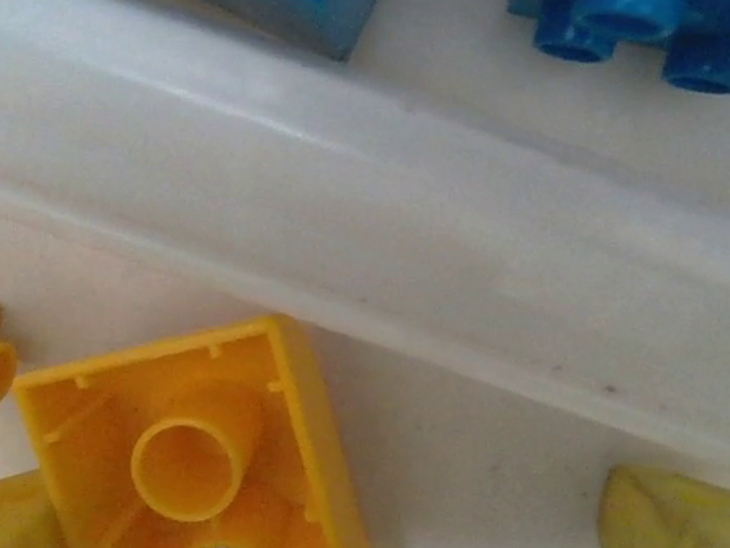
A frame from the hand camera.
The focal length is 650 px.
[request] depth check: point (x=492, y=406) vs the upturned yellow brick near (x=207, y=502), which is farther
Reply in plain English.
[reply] Between point (x=492, y=406) and the upturned yellow brick near (x=207, y=502), the more distant from the lens is point (x=492, y=406).
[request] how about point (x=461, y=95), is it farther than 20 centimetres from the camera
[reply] No
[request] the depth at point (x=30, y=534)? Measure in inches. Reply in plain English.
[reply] Measured from the camera, point (x=30, y=534) is 2.8 inches away.
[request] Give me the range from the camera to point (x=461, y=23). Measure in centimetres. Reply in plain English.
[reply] Point (x=461, y=23) is at a depth of 8.4 centimetres.
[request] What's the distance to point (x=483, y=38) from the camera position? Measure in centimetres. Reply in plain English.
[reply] The camera sees point (x=483, y=38) at a depth of 8.4 centimetres.
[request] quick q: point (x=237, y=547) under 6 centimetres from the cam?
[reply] No
